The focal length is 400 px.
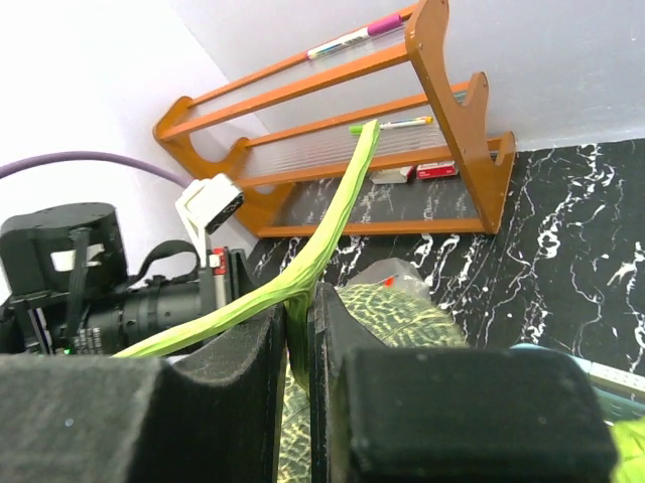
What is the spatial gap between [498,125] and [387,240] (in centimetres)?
25.1

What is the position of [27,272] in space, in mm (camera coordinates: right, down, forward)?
(-187, 17, 248)

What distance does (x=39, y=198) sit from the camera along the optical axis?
23.34 inches

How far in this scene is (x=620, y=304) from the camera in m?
0.413

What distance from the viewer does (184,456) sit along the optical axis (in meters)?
0.041

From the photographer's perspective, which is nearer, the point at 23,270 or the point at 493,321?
the point at 23,270

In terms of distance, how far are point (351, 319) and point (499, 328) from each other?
0.423 m

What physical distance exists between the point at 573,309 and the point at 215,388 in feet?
1.605

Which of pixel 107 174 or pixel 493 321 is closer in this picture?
pixel 493 321

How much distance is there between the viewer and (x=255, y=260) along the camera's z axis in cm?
82.7

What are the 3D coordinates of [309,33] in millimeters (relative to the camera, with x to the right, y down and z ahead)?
(-22, -346, 643)

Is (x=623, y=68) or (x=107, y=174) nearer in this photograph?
(x=623, y=68)

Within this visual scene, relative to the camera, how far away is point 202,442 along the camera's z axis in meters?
0.047

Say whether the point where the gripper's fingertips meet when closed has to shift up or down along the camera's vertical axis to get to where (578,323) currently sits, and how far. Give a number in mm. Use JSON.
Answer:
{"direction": "down", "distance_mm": 68}

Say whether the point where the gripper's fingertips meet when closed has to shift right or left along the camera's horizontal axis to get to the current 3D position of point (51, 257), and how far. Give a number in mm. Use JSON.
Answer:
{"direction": "left", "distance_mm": 165}

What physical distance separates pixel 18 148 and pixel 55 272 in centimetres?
44.3

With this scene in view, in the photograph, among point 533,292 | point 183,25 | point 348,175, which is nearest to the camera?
point 348,175

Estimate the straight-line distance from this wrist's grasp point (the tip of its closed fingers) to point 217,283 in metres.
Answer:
0.158

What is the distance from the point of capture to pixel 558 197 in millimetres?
533

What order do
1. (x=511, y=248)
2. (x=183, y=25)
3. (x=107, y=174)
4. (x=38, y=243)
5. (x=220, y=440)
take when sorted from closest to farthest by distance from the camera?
1. (x=220, y=440)
2. (x=38, y=243)
3. (x=511, y=248)
4. (x=107, y=174)
5. (x=183, y=25)

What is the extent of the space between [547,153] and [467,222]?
0.172m

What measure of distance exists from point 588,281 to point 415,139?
0.264 meters

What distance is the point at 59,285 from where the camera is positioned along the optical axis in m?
0.259

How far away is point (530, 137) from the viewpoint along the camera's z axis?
23.97 inches

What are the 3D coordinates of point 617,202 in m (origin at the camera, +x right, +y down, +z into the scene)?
(0.362, -0.052, 0.483)

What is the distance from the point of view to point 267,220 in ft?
2.813

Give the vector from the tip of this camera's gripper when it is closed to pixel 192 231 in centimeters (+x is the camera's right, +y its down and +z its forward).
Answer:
(-9.0, -2.7, 14.7)
